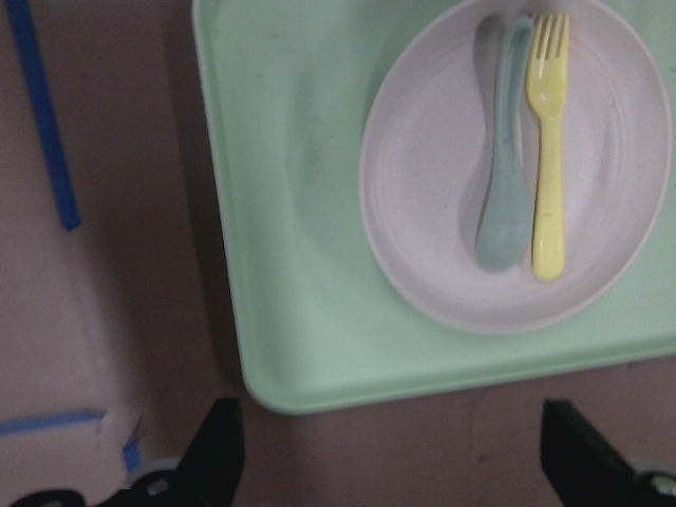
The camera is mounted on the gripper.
How far does the plate seen at (x=421, y=180) lie from the point of view of this shot, in cm? Reply in plain English.
The plate seen at (x=421, y=180) has a depth from the camera of 28.9 cm.
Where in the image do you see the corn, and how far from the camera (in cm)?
The camera can't see the corn from here.
